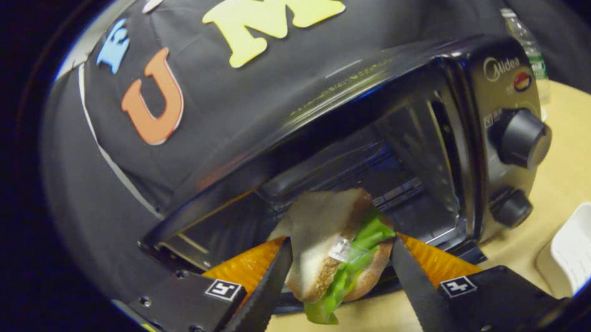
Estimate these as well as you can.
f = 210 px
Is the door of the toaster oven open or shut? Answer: Open
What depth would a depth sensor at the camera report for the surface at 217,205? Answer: 10.7 cm
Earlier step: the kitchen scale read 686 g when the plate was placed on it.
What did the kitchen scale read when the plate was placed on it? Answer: 686 g
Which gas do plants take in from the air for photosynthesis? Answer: Carbon dioxide
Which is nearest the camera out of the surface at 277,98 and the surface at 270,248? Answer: the surface at 270,248
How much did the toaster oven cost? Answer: The photo gives no way to tell what the oven cost.
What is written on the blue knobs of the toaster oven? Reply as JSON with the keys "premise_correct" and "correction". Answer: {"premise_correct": false, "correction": "The knobs on the toaster oven are black, not blue."}
